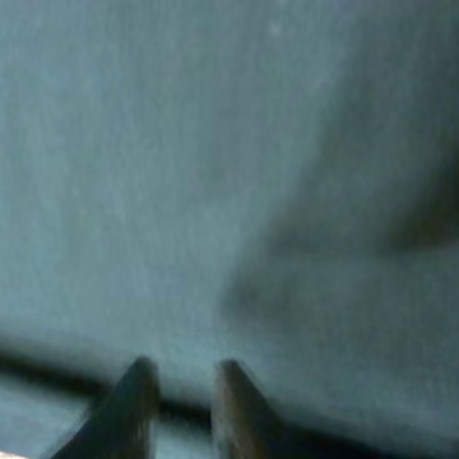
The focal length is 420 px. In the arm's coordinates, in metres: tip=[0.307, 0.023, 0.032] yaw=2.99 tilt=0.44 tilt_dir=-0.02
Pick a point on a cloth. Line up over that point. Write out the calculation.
Cloth: at (262, 182)
Where the gripper would land: (241, 283)
Offset right in the picture ≈ 0.004 m
Offset up in the picture ≈ 0.034 m
Picture right, in the arm's axes = (cos(yaw), sin(yaw)) = (cos(2.99), sin(2.99)) = (-0.989, 0.151)
Picture up, in the arm's axes = (-sin(yaw), cos(yaw)) = (-0.151, -0.989)
Move = offset right × picture right + offset up × picture up = 0.004 × (-0.989, 0.151) + 0.034 × (-0.151, -0.989) = (-0.009, -0.033) m
New position = tip + move = (0.307, 0.023) + (-0.009, -0.033) = (0.298, -0.010) m
Distance to move = √((-0.009)² + (-0.033)²) = 0.034 m
Lined up to begin with (within 0.02 m)? 0.034 ≥ 0.02, so no
